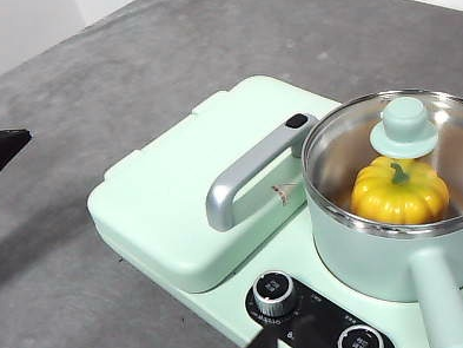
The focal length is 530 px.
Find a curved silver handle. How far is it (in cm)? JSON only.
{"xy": [288, 135], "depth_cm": 46.9}
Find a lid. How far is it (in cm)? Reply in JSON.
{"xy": [405, 123], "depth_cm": 37.1}
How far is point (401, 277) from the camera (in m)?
0.397
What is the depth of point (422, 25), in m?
0.804
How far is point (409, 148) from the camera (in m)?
0.379
